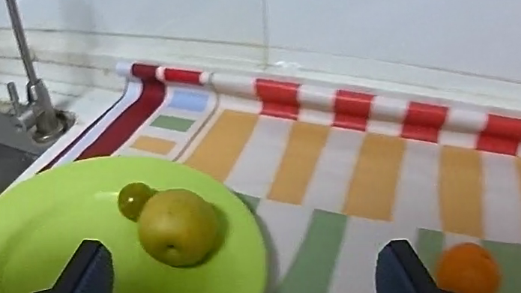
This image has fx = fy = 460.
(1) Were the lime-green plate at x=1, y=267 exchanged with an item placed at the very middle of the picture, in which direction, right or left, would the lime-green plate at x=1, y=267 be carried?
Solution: Right
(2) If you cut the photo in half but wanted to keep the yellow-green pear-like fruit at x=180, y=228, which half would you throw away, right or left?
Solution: Right
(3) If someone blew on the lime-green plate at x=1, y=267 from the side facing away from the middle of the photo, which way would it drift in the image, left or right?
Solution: Right
